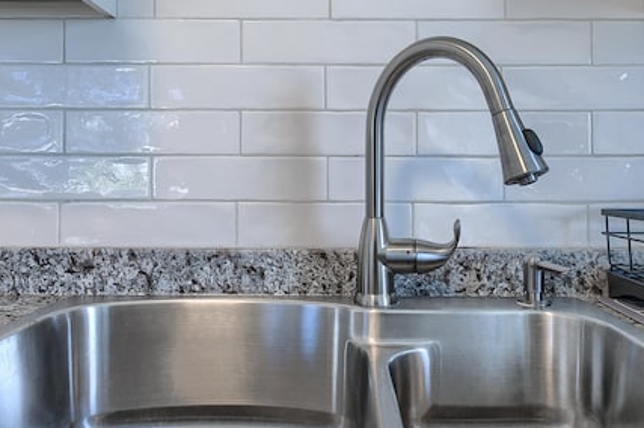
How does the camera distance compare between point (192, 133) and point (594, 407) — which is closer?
point (594, 407)

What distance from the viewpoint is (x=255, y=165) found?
970 mm

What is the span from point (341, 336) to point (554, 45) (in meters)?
0.62

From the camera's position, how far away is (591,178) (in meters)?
0.98

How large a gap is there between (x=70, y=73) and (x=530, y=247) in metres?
0.86

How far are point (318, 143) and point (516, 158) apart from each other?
1.19 ft

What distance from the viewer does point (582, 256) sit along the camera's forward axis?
37.8 inches

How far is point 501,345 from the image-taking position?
33.6 inches

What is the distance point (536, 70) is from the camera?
3.18 feet

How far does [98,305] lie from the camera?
34.9 inches

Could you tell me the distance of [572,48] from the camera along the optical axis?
968mm

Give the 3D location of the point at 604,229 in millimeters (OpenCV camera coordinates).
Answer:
(492, 26, 987)

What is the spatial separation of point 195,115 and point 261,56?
156 mm

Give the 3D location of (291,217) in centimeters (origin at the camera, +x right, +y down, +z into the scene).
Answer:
(-5, 1, 97)

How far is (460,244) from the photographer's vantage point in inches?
38.4

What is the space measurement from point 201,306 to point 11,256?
0.35 metres

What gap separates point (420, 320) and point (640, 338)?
28 centimetres

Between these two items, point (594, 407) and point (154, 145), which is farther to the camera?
point (154, 145)

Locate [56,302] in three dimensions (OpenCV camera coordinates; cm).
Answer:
(-43, 14, 90)

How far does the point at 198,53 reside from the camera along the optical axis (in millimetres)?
960
